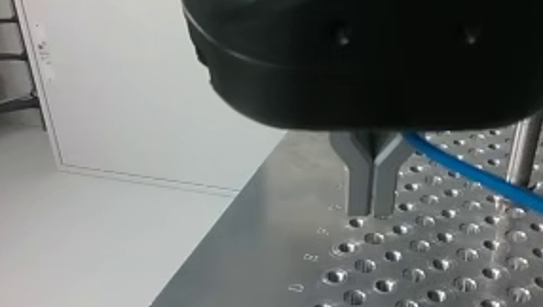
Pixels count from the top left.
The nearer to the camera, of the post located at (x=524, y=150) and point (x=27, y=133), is the post located at (x=524, y=150).
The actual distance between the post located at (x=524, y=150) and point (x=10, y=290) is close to 1.2 m.
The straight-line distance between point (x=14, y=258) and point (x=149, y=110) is 0.5 m.
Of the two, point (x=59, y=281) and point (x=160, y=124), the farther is point (x=160, y=124).
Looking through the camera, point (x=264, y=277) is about 0.2 m away.
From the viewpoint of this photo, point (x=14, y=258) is 1.4 m away.
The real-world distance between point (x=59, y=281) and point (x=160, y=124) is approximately 0.5 m.
